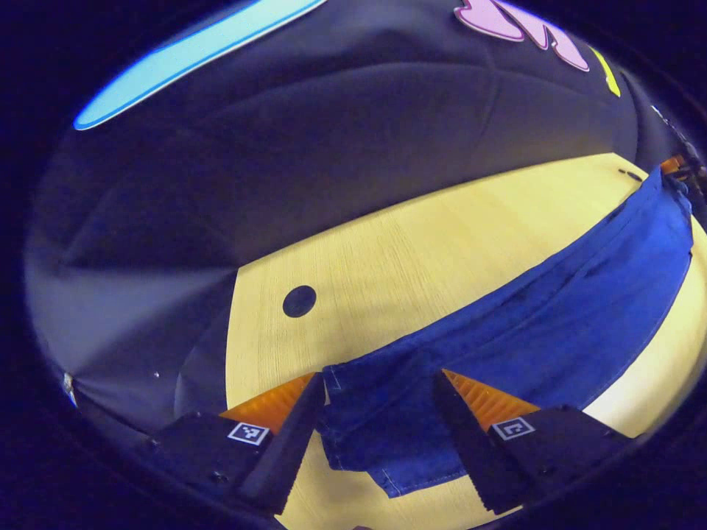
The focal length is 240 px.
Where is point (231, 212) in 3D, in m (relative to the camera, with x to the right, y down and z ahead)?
(-0.173, -0.084, 0.293)

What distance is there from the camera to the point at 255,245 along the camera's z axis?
0.38 metres

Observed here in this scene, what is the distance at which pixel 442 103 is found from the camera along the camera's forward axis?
0.660 feet

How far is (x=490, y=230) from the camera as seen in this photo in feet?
0.97

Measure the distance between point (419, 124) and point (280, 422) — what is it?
0.33 meters

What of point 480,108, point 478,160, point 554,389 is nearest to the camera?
point 554,389

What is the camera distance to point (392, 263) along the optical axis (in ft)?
1.04

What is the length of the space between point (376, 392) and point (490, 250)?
0.24m

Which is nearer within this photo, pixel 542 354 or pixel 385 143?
pixel 542 354

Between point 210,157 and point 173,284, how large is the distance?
0.29m

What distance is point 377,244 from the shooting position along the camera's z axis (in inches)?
13.82

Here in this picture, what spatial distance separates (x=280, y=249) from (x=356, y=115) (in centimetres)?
28.4

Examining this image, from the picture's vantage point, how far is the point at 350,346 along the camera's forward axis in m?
0.26

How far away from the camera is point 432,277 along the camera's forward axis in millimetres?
280

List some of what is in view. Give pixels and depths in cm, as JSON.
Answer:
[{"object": "jeans", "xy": [554, 309], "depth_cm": 18.5}, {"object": "wooden desk", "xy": [406, 250], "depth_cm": 32.3}]

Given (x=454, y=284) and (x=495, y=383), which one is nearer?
(x=495, y=383)

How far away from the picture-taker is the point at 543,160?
0.31 metres

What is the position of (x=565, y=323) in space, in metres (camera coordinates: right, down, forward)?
(0.225, 0.072, 0.169)
